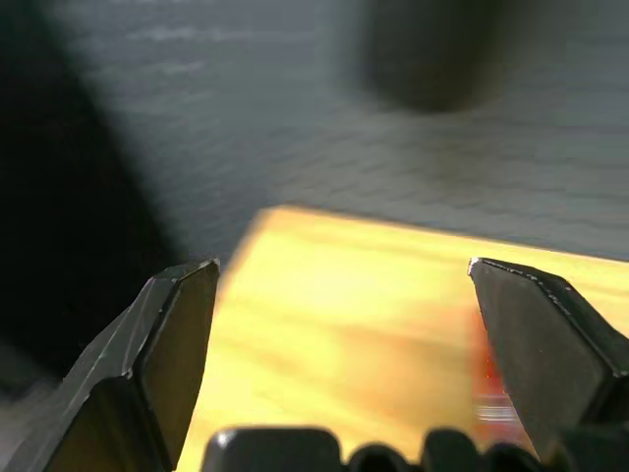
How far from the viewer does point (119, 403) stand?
0.061 meters

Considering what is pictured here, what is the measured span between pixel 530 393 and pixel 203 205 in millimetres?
459

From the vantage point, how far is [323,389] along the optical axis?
0.796ft

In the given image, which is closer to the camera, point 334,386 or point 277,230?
point 334,386

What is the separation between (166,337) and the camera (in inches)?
2.74

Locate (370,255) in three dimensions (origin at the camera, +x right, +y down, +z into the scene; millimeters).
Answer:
(45, 13, 312)

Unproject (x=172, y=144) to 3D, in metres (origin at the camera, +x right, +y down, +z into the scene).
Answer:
(-0.159, -0.107, 0.433)

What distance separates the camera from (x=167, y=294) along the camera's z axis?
7.4 cm

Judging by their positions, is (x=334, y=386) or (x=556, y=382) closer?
(x=556, y=382)

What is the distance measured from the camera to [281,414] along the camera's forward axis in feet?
0.762

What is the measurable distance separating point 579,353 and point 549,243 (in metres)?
0.256

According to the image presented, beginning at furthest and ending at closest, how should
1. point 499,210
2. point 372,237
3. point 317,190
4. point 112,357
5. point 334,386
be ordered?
point 317,190
point 372,237
point 499,210
point 334,386
point 112,357

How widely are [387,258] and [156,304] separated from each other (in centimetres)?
25.0

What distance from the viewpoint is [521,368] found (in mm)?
82

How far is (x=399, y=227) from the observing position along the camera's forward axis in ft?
1.073

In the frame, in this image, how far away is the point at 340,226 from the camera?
334mm

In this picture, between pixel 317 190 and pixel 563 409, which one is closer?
pixel 563 409

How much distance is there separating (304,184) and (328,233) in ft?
0.224

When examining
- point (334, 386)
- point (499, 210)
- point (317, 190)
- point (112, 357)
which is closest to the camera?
point (112, 357)

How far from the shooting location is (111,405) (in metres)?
0.060

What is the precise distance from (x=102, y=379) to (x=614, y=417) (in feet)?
0.268

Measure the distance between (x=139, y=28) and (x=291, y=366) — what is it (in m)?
0.312

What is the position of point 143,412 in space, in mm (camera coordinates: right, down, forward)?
(-28, 29, 63)
